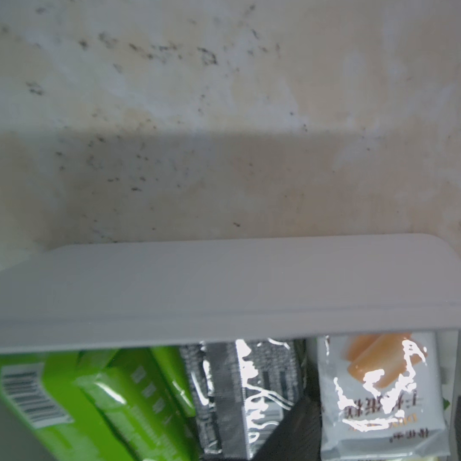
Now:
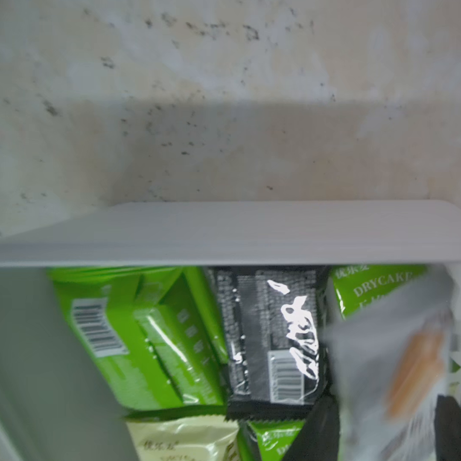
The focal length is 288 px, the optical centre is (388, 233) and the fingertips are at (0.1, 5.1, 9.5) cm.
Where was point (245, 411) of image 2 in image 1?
out of view
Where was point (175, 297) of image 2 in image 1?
[127, 356]
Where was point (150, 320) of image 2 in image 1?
[98, 385]
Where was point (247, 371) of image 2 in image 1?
[219, 430]
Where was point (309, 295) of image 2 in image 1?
[287, 346]
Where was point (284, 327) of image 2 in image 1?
[261, 381]
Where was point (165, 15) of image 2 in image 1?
[104, 35]
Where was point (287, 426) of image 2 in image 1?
out of view
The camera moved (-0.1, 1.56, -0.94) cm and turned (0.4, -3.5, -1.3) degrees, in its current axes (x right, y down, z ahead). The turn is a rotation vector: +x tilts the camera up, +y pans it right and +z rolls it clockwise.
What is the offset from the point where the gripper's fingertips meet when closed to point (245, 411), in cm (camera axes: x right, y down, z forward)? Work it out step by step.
Match in image 1: out of view, so can't triangulate
Depth by eye ≈ 13.4 cm
Right of the camera ≈ -6.7 cm
Down from the camera ≈ 7.7 cm
From the fingertips = (right, down, depth) - fingertips = (-6.7, 7.7, 13.4) - (0.1, 5.1, 9.5) = (-6.8, 2.6, 3.9) cm
Between the fingers? no
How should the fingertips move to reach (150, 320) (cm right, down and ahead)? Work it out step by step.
Match in image 1: (98, 385)
Lens distortion: small
With the camera's turn undone = (98, 385) rotated by (-0.4, 3.5, 1.3) degrees = (127, 373)
Disparity in y = 373 - 320 = 53 px
Pixels from centre = 373 - 233 = 140 px
Depth = (focal length × move down - pixels from centre × move ahead) / disparity = (288 × 1.56 - 140 × (-0.94)) / 53 = (449.28 - (-131.6)) / 53 = 580.88 / 53 = 11.0 cm
Right of the camera ≈ -9.1 cm
Down from the camera ≈ 3.1 cm
From the fingertips = (right, down, depth) - fingertips = (-9.1, 3.1, 11.0) - (0.1, 5.1, 9.5) = (-9.2, -2.0, 1.5) cm
Between the fingers? no
